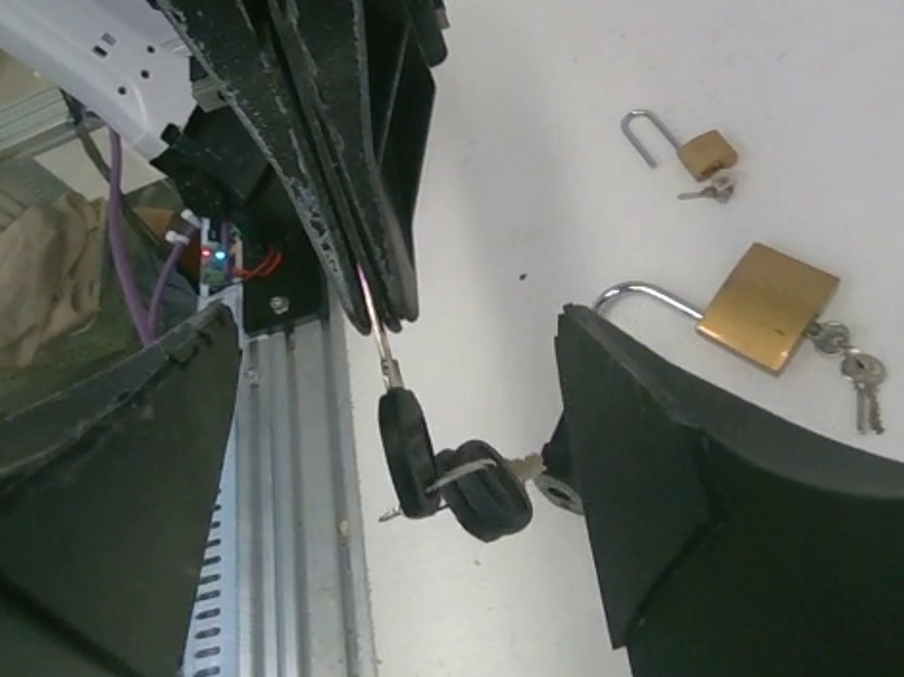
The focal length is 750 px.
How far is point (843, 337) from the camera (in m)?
0.405
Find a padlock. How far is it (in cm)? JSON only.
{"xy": [774, 297], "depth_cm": 42.1}
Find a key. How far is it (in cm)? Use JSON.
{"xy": [862, 370], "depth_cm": 39.7}
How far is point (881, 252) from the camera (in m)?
0.428
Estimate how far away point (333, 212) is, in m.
0.171
